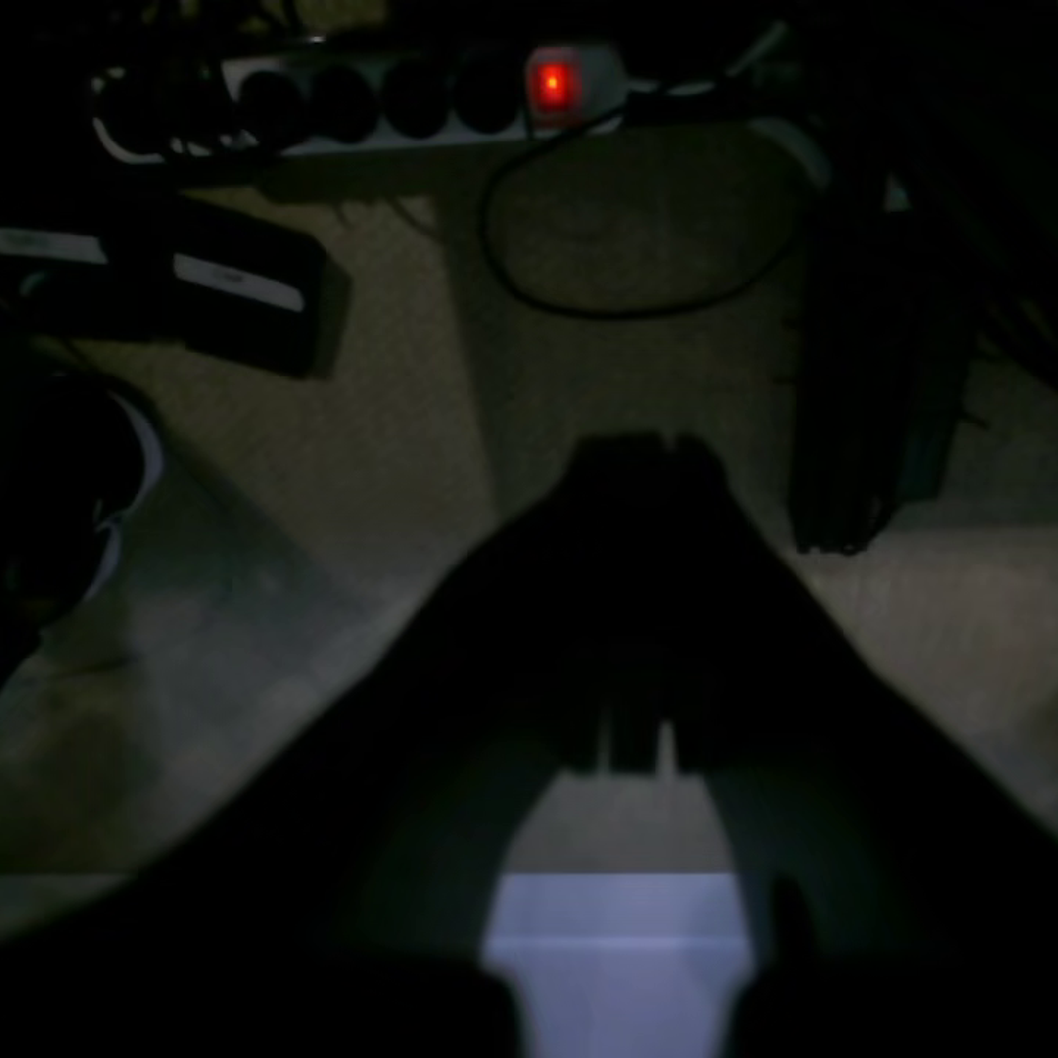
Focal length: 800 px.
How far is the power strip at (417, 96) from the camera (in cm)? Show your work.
Actual span ~ 30.3 cm
Edge pixels: (94, 117), (628, 83)
Apparent span = sqrt((628 - 94)**2 + (117 - 83)**2) = 535 px
Depth = focal length * actual span / apparent span = 800 * 30.3 / 535 = 45.3 cm
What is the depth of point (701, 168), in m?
0.538
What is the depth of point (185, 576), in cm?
81.5
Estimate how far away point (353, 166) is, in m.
0.551
